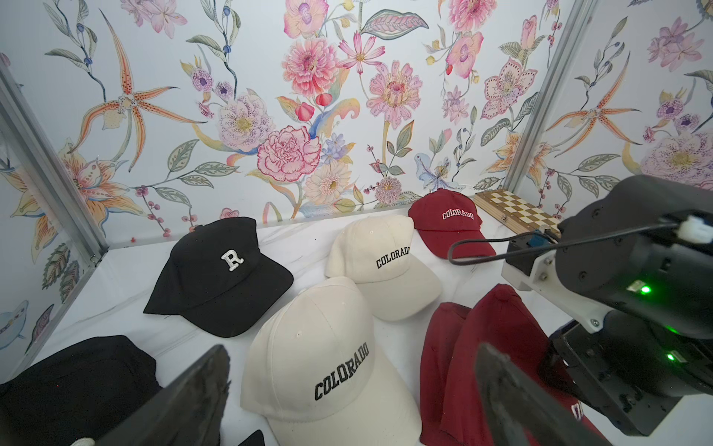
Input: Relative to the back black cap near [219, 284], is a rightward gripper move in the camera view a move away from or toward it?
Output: away from
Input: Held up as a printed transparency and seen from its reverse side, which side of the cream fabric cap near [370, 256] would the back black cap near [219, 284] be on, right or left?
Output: right
